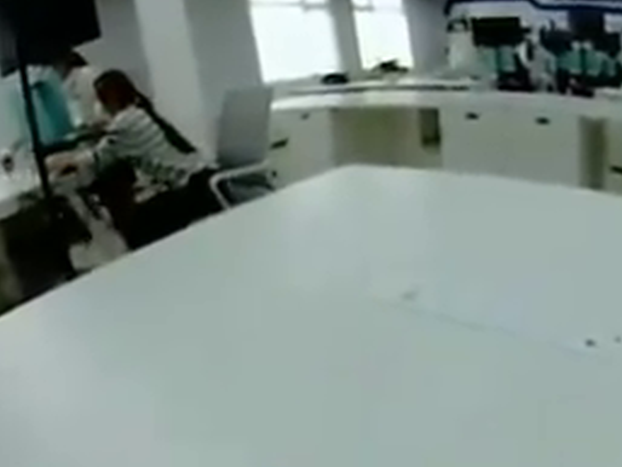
Operator: How far is the point at (44, 410) from where the picture was taken? Measure in inches. Just the number.
Robot: 15.8
Operator: Depth estimate for the point at (185, 102), please. Measure in inches. Just the number.
Robot: 160.0
Operator: Which one is farther, camera-wise: the point at (422, 226) or the point at (337, 182)?
Robot: point at (337, 182)
Operator: What depth would a depth sensor at the camera report for the point at (410, 310)? Measure in inches. Just the number.
Robot: 20.1
Operator: Could you check which is nearer to the camera, the point at (405, 175) or the point at (194, 124)?
Robot: point at (405, 175)
Operator: If you stretched a string from the point at (44, 410) straight to the point at (405, 175), how long would it be? Measure in inches. Just the number.
Robot: 34.2
